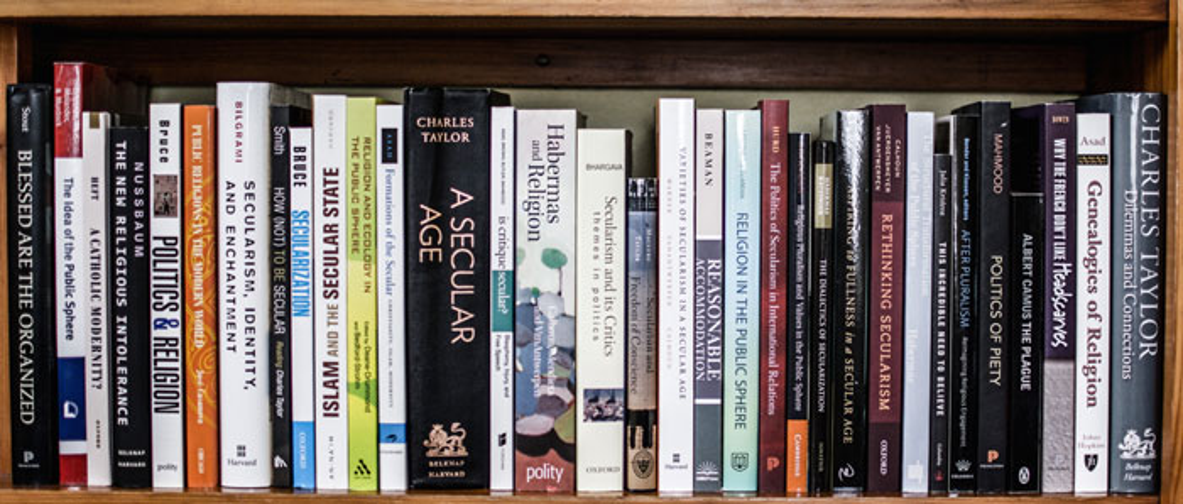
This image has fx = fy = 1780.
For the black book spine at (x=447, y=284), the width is 46 millimetres.
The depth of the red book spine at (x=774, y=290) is 1057 millimetres.
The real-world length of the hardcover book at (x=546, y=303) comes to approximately 224 millimetres.
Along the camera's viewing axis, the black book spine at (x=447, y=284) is 1053 millimetres out.
